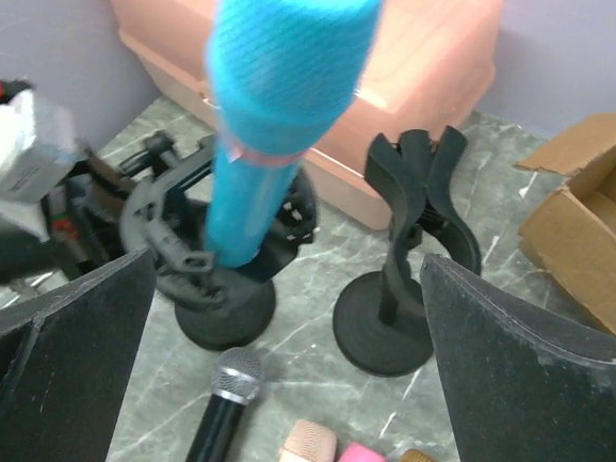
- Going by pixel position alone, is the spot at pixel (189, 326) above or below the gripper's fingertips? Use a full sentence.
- The spot at pixel (189, 326) appears below the gripper's fingertips in the photo.
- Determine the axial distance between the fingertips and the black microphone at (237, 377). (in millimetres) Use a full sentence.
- The axial distance from the jaws to the black microphone at (237, 377) is 70 mm.
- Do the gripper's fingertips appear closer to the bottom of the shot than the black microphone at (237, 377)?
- No.
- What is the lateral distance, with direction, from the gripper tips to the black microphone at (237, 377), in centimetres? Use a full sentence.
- Lining my fingers up with the black microphone at (237, 377) takes a sideways move of 5.6 cm left.
